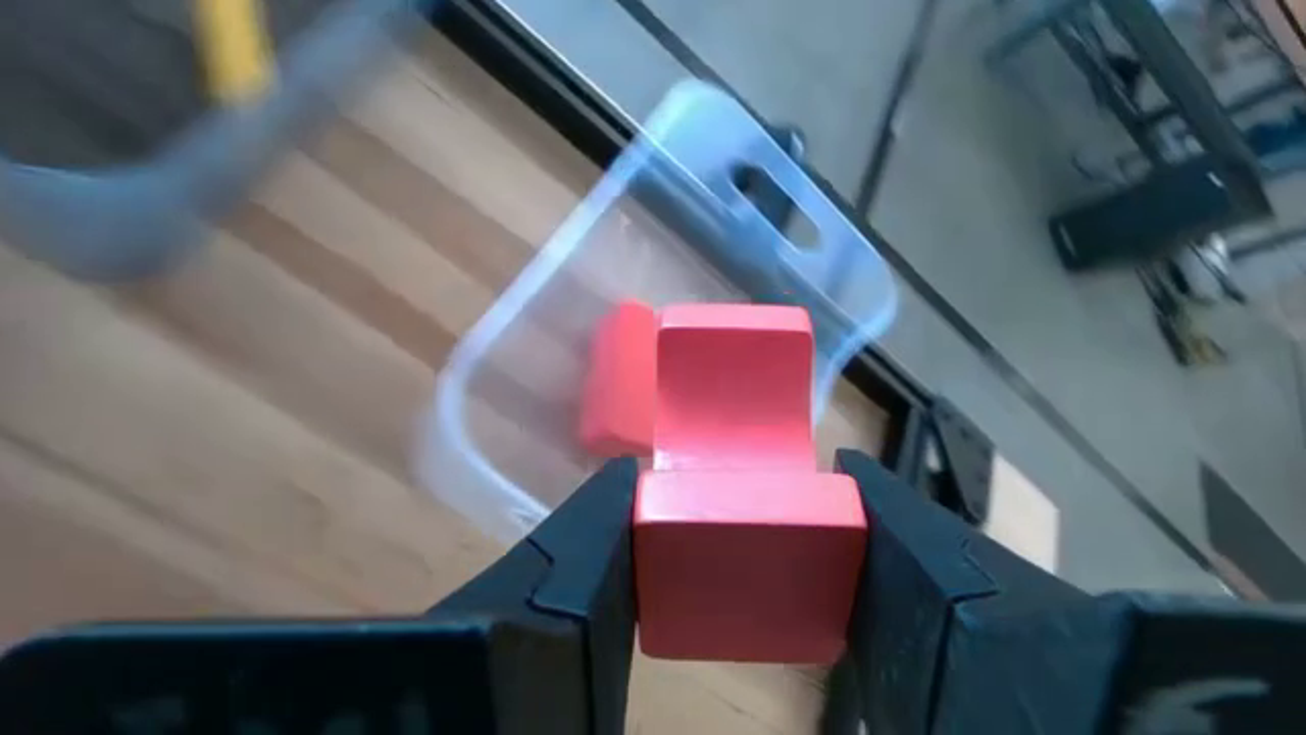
[request] The red L-block near (749,521) less wide than 1 centimeter?
[reply] no
[request] What is the distance between the camera and the red block near (623,348)? Tell me briefly.
[reply] Measured from the camera, the red block near (623,348) is 27.8 centimeters away.
[request] How long is the red L-block near (749,521)? Tell me briefly.
[reply] Lengthwise, the red L-block near (749,521) comes in at around 5.2 centimeters.
